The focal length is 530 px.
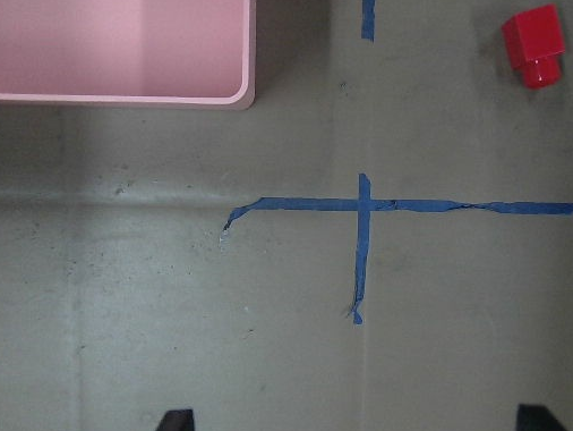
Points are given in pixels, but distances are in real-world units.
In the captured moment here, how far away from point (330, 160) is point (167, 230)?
0.493 feet

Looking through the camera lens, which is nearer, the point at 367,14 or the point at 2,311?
the point at 367,14

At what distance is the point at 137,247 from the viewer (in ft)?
1.49

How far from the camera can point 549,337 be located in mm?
437

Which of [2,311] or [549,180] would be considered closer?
[549,180]

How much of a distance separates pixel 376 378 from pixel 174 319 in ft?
0.59

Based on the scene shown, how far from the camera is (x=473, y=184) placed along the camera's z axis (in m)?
0.43

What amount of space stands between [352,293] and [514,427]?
18.4 cm

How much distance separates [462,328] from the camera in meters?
0.44

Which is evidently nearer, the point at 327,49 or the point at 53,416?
the point at 327,49

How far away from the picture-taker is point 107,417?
46.8 centimetres

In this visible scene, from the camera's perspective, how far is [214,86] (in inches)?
17.27

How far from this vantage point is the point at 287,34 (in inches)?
17.07

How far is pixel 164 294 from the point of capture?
45.7 centimetres

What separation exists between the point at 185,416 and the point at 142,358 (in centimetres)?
34.2

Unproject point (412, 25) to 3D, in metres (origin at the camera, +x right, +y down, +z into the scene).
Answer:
(0.102, -0.154, 0.426)

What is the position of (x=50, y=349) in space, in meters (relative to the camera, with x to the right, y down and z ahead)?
(-0.206, 0.117, 0.467)

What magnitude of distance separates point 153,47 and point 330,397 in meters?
0.33

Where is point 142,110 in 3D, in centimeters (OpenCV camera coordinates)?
(-11.9, -8.7, 44.7)

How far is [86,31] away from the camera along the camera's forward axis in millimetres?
442

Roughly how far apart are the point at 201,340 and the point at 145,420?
8.8 centimetres
